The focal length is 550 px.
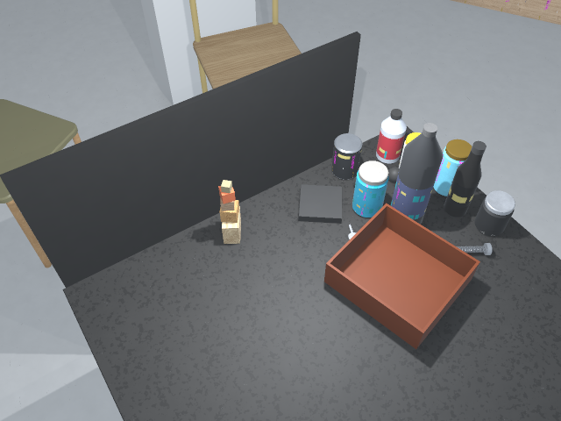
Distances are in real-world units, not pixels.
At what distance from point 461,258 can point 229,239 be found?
558mm

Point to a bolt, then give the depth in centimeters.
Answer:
[478,249], 135.7 centimeters

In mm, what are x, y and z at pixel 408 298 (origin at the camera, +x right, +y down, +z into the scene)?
(297, 205, 1291)

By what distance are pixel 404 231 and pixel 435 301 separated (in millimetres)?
190

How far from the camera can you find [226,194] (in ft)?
4.19

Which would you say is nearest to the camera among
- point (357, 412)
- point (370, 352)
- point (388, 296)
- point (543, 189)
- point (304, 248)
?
point (357, 412)

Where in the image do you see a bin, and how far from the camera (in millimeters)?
(401,274), 1333 millimeters

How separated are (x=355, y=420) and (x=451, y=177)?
0.66m

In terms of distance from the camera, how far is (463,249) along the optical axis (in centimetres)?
135.7

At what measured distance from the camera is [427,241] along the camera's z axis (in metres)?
1.34

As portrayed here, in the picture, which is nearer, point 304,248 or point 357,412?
point 357,412

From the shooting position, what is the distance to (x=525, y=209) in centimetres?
251.4

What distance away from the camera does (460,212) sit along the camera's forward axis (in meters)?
1.43

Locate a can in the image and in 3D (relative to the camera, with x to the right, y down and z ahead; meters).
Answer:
(346, 156), at (0.173, -0.141, 1.452)

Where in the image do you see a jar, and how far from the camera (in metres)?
[450, 164], 1.394 metres

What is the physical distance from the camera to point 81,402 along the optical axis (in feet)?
6.47

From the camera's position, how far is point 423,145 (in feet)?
4.00

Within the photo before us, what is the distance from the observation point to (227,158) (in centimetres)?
171.6

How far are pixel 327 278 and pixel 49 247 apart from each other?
796 mm

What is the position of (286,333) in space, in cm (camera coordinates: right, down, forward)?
(1.3, 27.5, 124.0)

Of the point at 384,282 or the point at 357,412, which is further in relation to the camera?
the point at 384,282
